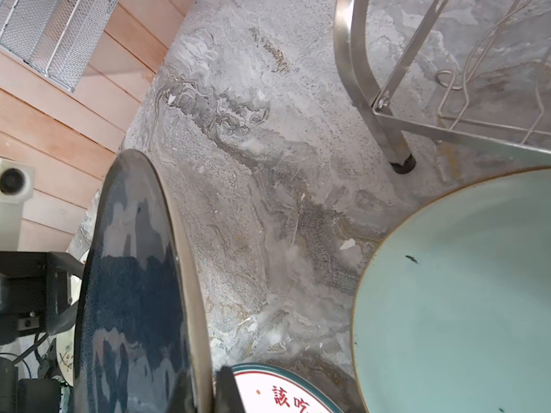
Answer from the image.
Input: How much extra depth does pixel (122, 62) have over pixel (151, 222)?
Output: 488 mm
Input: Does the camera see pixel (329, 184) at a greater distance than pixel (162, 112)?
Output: no
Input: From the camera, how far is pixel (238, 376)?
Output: 275 mm
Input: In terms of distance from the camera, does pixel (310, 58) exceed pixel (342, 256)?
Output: yes
